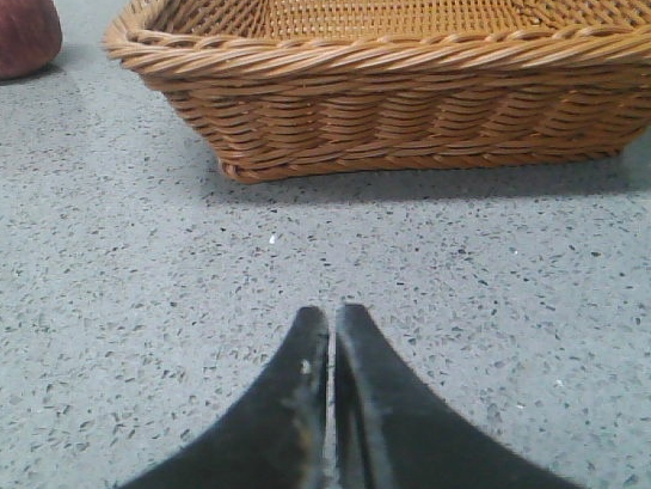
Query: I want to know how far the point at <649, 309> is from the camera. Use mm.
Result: 184 millimetres
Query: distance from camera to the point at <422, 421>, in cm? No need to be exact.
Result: 7 centimetres
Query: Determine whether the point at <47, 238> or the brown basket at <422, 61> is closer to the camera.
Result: The brown basket at <422, 61>
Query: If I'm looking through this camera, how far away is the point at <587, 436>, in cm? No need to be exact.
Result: 15 centimetres
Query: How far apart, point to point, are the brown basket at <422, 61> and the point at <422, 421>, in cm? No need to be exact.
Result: 14 centimetres
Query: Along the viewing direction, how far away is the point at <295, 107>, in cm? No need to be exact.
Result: 21 centimetres
